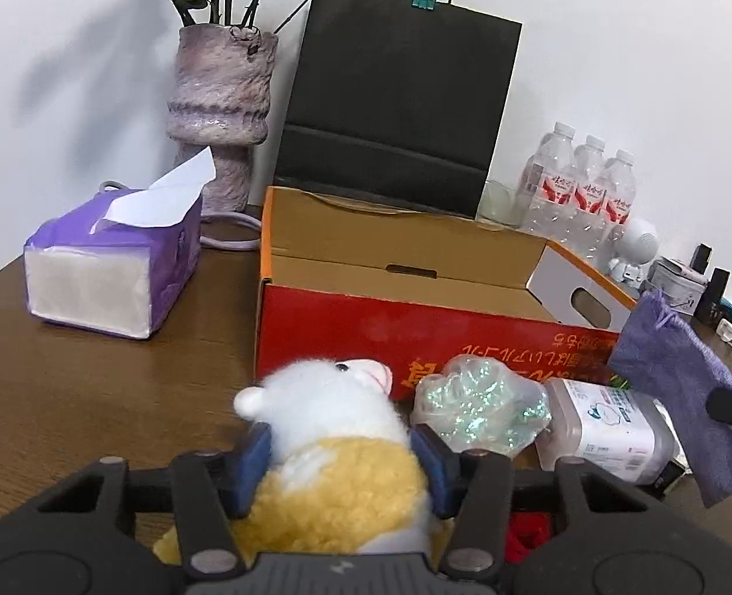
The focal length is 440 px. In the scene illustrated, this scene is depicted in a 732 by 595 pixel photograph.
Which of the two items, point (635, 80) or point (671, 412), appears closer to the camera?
point (671, 412)

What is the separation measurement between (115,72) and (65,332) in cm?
48.5

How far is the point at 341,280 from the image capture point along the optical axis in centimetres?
41.8

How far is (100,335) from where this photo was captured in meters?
0.256

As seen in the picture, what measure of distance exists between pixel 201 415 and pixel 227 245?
9.57 inches

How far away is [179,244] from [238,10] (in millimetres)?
419

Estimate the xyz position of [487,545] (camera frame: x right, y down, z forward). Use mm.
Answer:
(21, 40, 62)

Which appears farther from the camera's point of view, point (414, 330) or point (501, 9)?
point (501, 9)

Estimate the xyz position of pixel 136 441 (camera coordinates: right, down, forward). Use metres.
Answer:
(-0.114, 0.071, 0.188)

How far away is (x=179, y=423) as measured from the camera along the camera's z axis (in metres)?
0.207

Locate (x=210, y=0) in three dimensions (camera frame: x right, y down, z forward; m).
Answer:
(-0.171, -0.346, 0.396)

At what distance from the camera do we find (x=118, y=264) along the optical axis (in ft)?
0.774

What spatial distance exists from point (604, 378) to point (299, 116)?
412 millimetres

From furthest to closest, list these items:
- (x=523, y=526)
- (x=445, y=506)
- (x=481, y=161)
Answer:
(x=481, y=161) > (x=523, y=526) > (x=445, y=506)

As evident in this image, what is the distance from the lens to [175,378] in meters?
0.239

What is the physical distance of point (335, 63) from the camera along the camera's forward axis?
0.455m

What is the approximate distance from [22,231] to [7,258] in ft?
0.250

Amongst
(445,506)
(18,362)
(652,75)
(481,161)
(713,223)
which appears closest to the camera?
(445,506)

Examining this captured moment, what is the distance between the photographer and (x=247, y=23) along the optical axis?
423 mm

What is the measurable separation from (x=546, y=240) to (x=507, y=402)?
0.333 meters

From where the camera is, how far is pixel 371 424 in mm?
134

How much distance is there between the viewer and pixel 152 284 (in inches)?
9.77

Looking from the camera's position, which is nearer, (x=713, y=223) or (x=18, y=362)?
(x=18, y=362)
